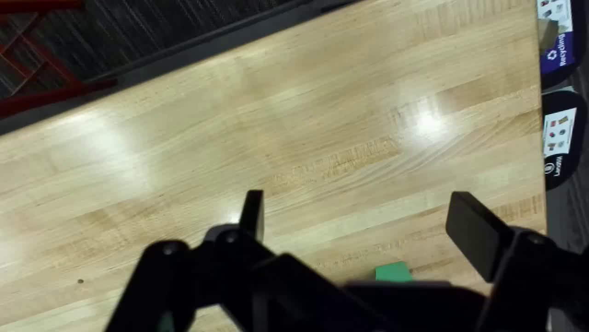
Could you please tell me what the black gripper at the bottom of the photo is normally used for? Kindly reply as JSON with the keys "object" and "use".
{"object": "black gripper", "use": "grasping and holding objects"}

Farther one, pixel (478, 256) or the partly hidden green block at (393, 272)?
The partly hidden green block at (393, 272)

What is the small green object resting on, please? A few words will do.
On the wooden tabletop

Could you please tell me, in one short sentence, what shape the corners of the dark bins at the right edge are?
The corners of the dark bins are rounded.

